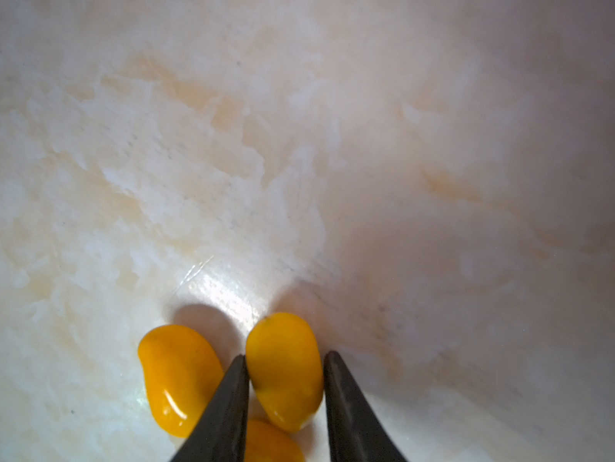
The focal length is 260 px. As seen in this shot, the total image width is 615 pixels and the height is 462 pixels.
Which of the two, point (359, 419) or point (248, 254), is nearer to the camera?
point (359, 419)

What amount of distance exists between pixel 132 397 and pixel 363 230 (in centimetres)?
12.6

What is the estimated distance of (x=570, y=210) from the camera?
0.083 m

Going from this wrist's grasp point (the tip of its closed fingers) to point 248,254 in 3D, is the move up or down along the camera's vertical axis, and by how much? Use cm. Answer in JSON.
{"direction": "up", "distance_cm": 4.0}

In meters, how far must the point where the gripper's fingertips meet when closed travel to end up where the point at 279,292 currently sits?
0.027

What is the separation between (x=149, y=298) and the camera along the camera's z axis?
4.24 inches

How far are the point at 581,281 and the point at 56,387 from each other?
0.721ft

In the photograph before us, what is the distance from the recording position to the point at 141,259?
106 millimetres

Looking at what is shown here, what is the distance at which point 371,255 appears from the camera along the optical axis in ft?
0.304

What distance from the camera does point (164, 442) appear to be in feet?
0.380

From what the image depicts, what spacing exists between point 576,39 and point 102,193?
6.69 inches

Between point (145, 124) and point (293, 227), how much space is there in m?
0.071

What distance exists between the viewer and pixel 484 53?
8.1 cm

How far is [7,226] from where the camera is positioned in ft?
0.375

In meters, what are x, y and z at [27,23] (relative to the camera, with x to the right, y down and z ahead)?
(-0.121, -0.083, 0.099)

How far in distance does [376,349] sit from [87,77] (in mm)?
152

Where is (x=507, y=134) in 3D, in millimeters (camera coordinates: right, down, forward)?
(60, -27, 83)

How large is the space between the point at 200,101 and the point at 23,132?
0.090 metres

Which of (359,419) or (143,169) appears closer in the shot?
(359,419)

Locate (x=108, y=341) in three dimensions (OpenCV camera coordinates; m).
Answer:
(-0.092, 0.047, 0.114)

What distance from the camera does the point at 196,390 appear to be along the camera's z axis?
0.291 ft

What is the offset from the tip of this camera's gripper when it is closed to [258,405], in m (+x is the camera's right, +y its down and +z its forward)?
(-0.012, 0.016, 0.007)

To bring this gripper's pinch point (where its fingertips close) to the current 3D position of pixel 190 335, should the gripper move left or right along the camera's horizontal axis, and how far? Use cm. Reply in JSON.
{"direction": "left", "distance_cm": 3.8}

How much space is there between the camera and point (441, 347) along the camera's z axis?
94 mm
